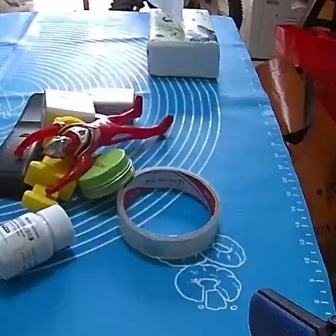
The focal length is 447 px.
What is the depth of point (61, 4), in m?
2.13
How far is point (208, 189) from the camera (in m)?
0.36
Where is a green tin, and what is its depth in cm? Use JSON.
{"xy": [110, 170], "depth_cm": 35.4}
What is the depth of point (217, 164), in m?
0.41
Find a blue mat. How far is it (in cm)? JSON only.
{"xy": [105, 319], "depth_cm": 29.0}
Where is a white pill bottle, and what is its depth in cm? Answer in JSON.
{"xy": [31, 240], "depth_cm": 30.4}
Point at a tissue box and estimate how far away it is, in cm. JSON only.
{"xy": [183, 44], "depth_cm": 51.6}
